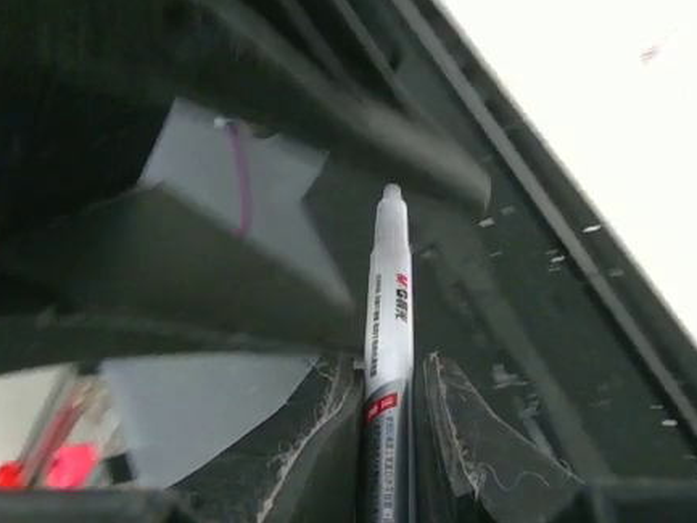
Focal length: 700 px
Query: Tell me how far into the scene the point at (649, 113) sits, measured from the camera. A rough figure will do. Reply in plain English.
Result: The depth is 28 centimeters.
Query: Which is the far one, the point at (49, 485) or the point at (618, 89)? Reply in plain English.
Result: My answer is the point at (49, 485).
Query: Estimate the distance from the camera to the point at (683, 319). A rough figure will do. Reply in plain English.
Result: Depth: 28 centimeters.
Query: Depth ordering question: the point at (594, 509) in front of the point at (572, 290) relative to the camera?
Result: yes
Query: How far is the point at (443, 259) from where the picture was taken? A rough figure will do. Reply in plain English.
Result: 37 centimeters.
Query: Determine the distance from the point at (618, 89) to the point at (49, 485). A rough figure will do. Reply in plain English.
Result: 80 centimeters
